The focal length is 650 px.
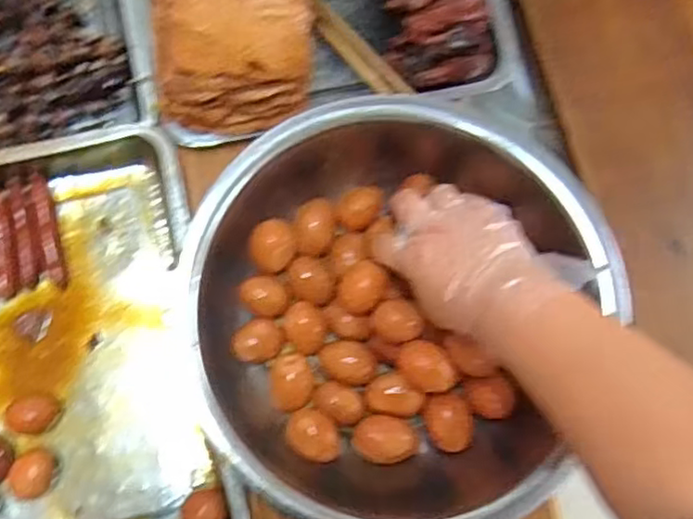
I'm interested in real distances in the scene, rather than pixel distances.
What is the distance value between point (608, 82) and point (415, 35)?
1.611ft

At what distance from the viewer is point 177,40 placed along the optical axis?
55.8cm

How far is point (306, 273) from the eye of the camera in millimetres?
585

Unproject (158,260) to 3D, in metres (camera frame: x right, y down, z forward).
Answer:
(-0.182, 0.002, 0.599)

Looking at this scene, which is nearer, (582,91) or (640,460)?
(640,460)

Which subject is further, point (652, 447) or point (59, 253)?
point (59, 253)

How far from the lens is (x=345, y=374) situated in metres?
0.58

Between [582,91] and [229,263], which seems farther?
[582,91]

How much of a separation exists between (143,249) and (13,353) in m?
0.16

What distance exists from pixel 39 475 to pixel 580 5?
0.96 m

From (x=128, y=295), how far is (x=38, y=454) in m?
0.17

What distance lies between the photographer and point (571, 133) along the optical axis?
1.02 metres

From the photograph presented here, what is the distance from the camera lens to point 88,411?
563 millimetres

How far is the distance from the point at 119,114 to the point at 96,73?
0.04 metres

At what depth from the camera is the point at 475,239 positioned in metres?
0.50

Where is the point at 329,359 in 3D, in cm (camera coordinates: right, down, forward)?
(-1.8, 9.1, 58.5)

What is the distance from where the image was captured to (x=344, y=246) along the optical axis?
605 mm

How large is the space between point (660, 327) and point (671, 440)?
69.3 centimetres

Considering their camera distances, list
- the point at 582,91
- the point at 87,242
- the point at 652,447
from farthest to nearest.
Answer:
1. the point at 582,91
2. the point at 87,242
3. the point at 652,447

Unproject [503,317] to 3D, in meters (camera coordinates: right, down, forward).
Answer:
(0.103, 0.041, 0.461)

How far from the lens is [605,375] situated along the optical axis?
408 millimetres

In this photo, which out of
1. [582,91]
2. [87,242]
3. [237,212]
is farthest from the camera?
[582,91]

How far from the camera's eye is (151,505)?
554mm
